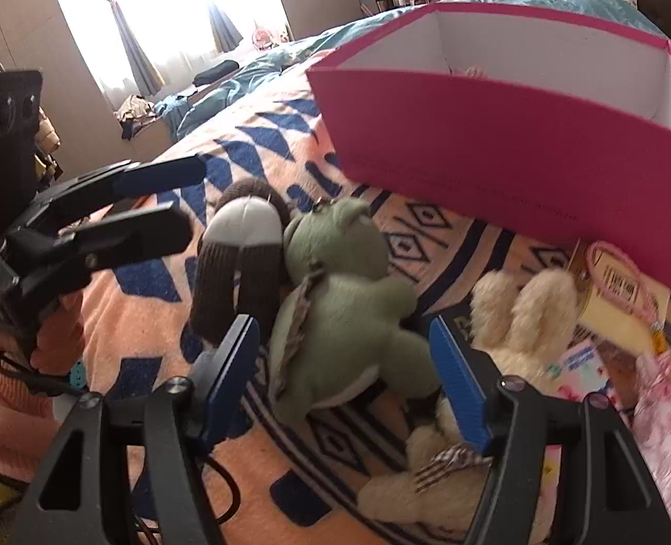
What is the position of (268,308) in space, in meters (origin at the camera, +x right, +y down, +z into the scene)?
(-0.035, 0.019, 0.164)

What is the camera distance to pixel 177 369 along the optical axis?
19.9cm

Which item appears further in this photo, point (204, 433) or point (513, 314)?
point (513, 314)

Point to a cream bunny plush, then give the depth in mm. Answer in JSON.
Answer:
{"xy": [522, 309], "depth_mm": 107}

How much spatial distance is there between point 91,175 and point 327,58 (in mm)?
191

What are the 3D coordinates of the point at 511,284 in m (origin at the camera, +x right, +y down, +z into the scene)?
(0.074, 0.007, 0.120)

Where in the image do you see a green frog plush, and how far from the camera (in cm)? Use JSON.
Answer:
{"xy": [340, 309], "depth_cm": 13.5}

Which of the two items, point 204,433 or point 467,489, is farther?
point 467,489

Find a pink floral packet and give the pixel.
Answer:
[667, 397]

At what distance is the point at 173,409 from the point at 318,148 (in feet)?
0.950

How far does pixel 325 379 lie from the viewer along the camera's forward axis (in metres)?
0.128

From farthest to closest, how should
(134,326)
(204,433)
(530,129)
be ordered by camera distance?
1. (134,326)
2. (530,129)
3. (204,433)

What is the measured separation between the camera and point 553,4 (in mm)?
767

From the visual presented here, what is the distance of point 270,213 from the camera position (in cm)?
18.0

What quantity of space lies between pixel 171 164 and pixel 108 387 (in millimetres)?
189

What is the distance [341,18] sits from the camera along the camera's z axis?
82.37 inches

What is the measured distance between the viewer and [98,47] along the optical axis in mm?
1279

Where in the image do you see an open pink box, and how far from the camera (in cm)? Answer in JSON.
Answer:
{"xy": [537, 158], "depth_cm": 13.6}

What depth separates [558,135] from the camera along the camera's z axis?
11.7 cm

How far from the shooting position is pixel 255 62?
0.982 meters

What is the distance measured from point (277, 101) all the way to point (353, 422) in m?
0.456
